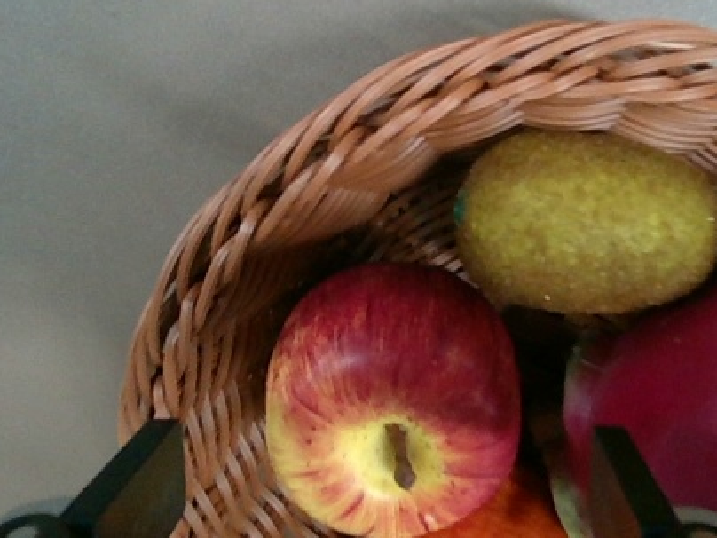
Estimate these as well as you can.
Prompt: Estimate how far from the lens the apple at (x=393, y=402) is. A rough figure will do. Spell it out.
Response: Sixteen centimetres.

